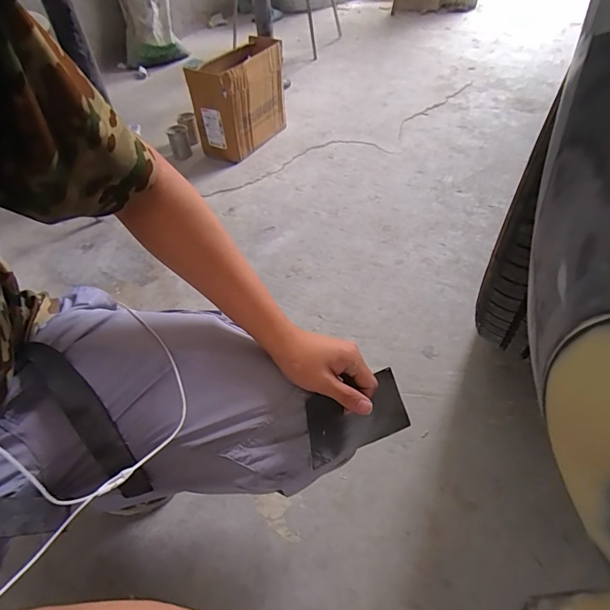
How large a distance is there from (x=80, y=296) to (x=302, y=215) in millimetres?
775

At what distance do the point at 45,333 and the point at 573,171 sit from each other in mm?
515

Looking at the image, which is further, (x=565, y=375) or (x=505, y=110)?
(x=505, y=110)

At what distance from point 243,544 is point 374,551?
197 millimetres

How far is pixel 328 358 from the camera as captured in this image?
0.448 metres

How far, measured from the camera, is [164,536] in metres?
0.631

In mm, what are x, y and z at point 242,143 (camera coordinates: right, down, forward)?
(-212, -543, 1372)

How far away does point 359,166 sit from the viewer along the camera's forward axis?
53.14 inches

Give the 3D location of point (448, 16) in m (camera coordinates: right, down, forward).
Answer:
(0.815, -1.646, 2.322)

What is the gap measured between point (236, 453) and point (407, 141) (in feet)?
4.296

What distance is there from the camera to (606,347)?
20.9 centimetres

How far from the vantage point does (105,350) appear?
1.450 ft

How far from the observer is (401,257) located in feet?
3.411

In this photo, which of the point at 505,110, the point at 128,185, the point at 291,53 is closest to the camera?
the point at 128,185

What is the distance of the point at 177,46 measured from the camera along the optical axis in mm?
2031

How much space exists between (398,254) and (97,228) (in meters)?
0.858

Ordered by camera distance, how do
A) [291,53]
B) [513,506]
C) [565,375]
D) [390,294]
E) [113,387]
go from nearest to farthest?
[565,375] < [113,387] < [513,506] < [390,294] < [291,53]

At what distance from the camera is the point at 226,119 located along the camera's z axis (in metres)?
1.307

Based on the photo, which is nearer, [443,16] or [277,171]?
[277,171]

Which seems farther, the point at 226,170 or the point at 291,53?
the point at 291,53

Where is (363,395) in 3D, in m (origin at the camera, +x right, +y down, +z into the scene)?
(0.064, 0.100, 0.448)

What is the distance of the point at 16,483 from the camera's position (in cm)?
38.2

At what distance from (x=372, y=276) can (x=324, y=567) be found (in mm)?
620
